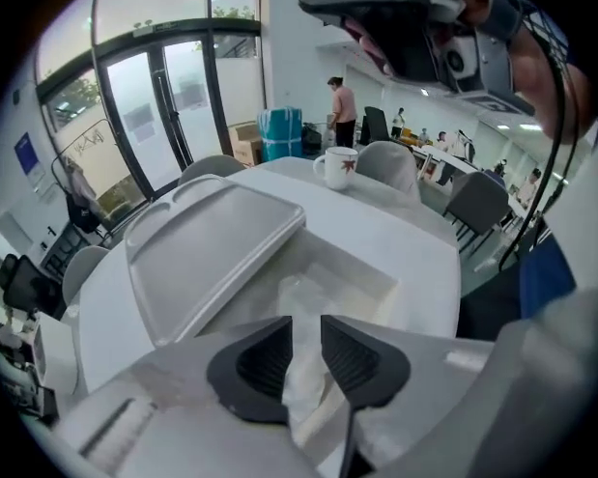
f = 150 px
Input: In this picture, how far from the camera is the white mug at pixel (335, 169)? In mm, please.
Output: 316mm.
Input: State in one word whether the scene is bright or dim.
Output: Bright
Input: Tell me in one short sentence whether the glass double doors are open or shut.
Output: The glass double doors are shut.
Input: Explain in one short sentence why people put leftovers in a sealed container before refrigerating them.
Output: A sealed container keeps food fresh longer and stops smells from spreading in the fridge.
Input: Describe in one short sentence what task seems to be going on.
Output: A gripper seems to be handling a whitish, translucent item at an open storage box on a table.
